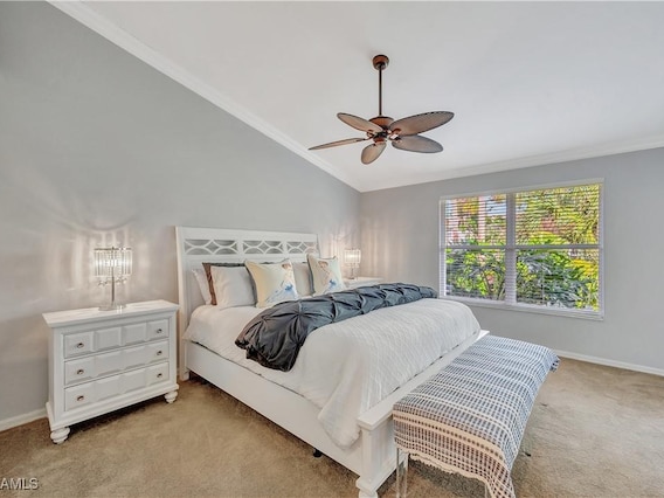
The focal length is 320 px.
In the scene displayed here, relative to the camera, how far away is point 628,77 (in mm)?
2518

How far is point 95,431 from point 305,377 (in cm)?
167

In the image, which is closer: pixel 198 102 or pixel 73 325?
pixel 73 325

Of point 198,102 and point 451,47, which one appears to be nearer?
point 451,47

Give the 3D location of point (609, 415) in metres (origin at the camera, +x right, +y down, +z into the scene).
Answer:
(2.18, 1.31, 2.50)

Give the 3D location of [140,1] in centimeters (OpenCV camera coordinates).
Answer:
(-153, -198, 254)

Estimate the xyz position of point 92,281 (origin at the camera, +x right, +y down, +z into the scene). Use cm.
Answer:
(-208, 28, 276)

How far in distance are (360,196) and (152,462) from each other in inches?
184

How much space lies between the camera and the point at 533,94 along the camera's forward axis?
282cm

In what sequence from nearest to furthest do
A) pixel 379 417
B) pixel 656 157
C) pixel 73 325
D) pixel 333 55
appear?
1. pixel 379 417
2. pixel 73 325
3. pixel 333 55
4. pixel 656 157

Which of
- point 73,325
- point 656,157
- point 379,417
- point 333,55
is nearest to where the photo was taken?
point 379,417

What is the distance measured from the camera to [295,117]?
376 cm

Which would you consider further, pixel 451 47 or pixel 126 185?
pixel 126 185

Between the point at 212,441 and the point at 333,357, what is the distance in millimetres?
1124

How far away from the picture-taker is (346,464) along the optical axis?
1743mm

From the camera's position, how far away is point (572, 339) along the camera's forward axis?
3719mm

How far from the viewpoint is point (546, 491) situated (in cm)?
173

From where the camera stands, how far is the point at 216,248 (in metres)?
3.59

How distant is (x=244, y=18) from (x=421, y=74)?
1510mm

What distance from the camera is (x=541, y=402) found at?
107 inches

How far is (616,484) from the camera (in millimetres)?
1779

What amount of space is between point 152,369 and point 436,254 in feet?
12.7

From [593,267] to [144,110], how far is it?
5.09 m
